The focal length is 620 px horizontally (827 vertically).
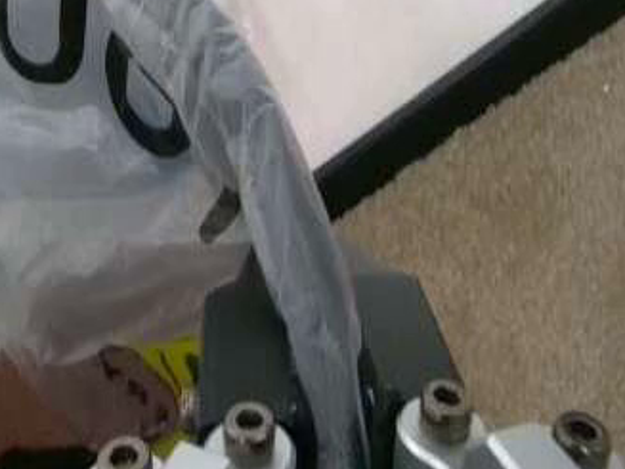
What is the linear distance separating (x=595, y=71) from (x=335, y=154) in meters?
0.22

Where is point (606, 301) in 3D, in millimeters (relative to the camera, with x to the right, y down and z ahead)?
(206, 36, 468)

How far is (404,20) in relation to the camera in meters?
0.51

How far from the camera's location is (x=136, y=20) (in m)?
0.11

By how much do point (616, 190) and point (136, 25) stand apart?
47.0cm

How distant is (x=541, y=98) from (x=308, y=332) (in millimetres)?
514

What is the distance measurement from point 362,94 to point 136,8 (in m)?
0.44

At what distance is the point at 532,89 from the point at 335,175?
17.9cm

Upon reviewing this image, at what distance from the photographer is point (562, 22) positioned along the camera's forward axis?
0.56 meters

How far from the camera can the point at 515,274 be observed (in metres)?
0.50

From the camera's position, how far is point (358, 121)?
0.55 m

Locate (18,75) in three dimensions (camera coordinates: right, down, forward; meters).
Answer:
(-0.062, -0.025, 0.125)

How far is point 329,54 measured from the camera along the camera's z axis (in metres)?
0.51

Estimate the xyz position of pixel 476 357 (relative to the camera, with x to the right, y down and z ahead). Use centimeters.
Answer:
(12.2, 7.0, 48.5)

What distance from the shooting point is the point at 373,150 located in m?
0.56

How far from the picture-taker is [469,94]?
56.4 cm

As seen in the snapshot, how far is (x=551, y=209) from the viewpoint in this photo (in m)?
0.52
